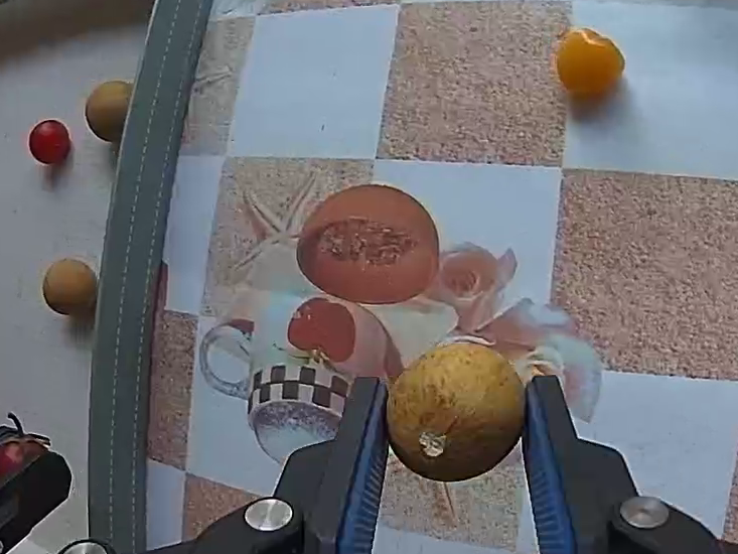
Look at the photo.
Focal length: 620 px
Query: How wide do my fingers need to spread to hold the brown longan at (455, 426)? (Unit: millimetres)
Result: It's about 24 mm across.
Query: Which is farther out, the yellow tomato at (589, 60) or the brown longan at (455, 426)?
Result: I'd go with the yellow tomato.
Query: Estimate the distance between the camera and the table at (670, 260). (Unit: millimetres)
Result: Approximately 185 mm.
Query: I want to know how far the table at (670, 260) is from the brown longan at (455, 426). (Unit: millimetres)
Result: Roughly 111 mm.
